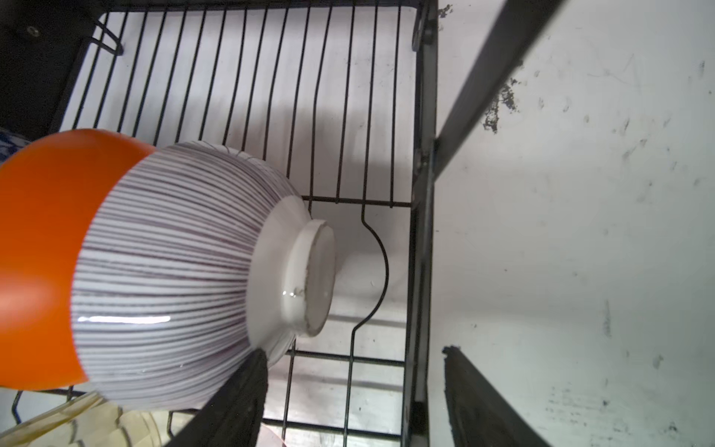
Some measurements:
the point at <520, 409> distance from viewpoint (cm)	16
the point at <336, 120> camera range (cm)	19
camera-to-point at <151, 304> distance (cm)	7
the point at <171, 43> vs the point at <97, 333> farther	point at <171, 43>
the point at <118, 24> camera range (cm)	23
